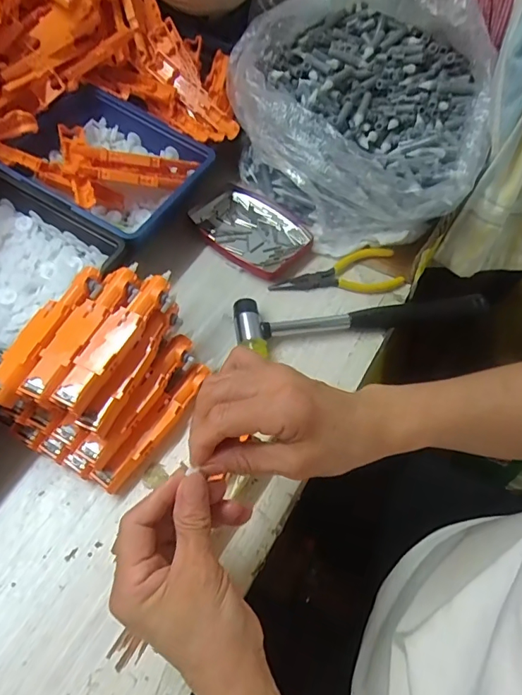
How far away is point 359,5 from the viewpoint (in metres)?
0.537

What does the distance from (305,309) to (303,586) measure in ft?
1.020

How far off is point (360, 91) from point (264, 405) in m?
0.420

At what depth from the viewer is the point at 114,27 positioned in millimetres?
489

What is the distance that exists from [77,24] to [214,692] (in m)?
0.579

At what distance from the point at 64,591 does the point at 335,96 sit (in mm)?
519

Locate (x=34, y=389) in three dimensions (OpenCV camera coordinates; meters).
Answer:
(-0.151, 0.028, 0.309)

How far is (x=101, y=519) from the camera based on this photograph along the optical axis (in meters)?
0.337

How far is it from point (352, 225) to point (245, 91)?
17.1 cm

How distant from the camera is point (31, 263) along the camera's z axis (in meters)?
0.411

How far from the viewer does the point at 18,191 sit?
414 mm

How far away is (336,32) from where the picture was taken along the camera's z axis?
0.530 m

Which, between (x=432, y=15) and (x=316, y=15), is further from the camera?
(x=316, y=15)

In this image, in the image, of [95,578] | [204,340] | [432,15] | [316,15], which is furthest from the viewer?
[316,15]

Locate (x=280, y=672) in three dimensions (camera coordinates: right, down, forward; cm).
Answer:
(1.7, 28.5, 40.5)

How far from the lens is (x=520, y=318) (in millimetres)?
553

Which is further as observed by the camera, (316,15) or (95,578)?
(316,15)

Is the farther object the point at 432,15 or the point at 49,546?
the point at 432,15

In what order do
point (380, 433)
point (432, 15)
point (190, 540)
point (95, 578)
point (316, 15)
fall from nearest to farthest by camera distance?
1. point (190, 540)
2. point (380, 433)
3. point (95, 578)
4. point (432, 15)
5. point (316, 15)

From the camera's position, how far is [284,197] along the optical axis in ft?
1.589

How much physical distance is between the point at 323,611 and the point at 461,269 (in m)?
0.393

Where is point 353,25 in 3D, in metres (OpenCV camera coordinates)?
(0.106, -0.372, 0.534)

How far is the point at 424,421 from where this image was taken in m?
0.279
